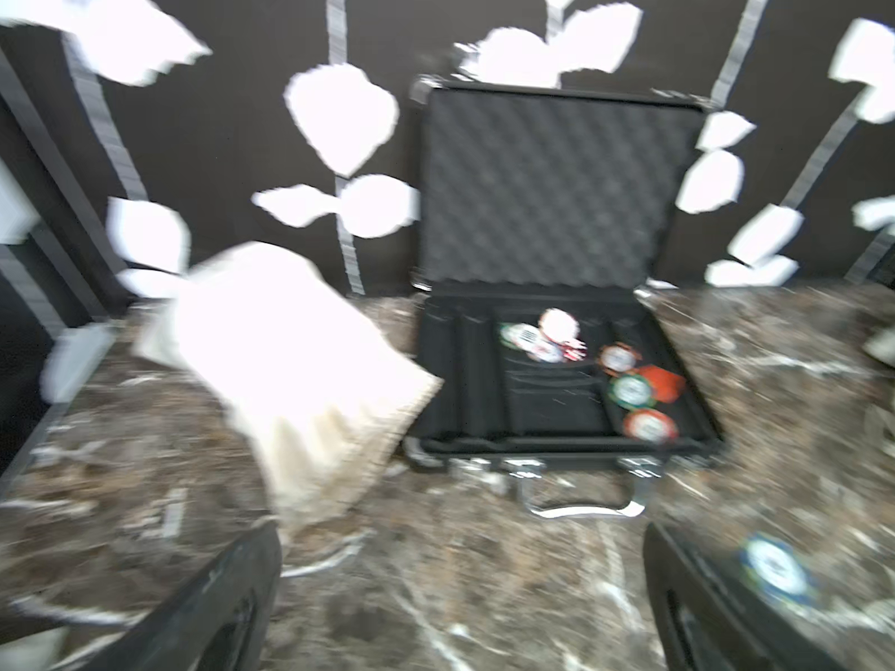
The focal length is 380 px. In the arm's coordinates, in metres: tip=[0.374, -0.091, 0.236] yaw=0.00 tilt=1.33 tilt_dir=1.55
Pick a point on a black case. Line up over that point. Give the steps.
Black case: at (552, 179)
Where the gripper would land: below the picture
Offset right in the picture ≈ 0.107 m
Offset up in the picture ≈ 0.368 m
Picture right, in the arm's axes = (cos(yaw), sin(yaw)) = (cos(0.00), sin(0.00)) = (1.000, 0.000)
Picture up, in the arm's axes = (-sin(yaw), cos(yaw)) = (0.000, 1.000)
Move = offset right × picture right + offset up × picture up = 0.107 × (1.000, 0.000) + 0.368 × (0.000, 1.000) = (0.107, 0.368) m
Target = tip + move = (0.374, -0.091) + (0.107, 0.368) = (0.481, 0.277) m
Length of the move = √(0.107² + 0.368²) = 0.383 m
Already lined up (within 0.02 m)? 0.383 ≥ 0.02, so no
